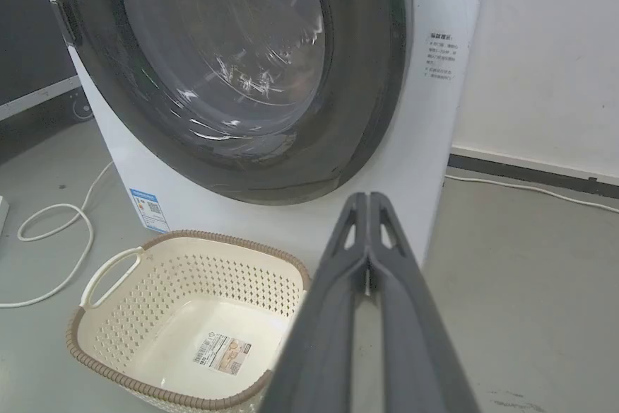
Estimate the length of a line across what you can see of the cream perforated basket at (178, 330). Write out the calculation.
Physical span ~ 25.7 cm
Endpoints: (149, 401), (218, 235)
Span in the image = sqrt((218 - 149)**2 + (401 - 235)**2) = 180 px
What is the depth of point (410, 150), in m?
0.44
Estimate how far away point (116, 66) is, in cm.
49.3
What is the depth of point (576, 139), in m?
0.91
